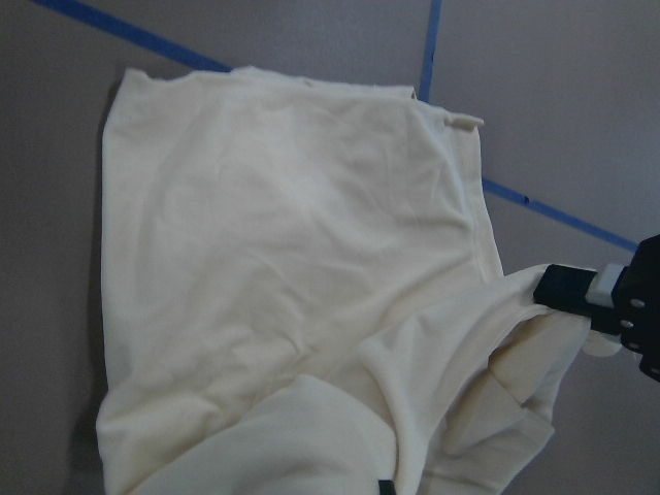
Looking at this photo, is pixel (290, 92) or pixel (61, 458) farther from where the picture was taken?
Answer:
pixel (290, 92)
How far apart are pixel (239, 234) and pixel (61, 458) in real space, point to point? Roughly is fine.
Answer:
15 cm
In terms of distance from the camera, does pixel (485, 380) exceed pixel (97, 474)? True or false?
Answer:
true
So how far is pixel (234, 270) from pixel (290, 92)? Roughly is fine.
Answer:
12 cm
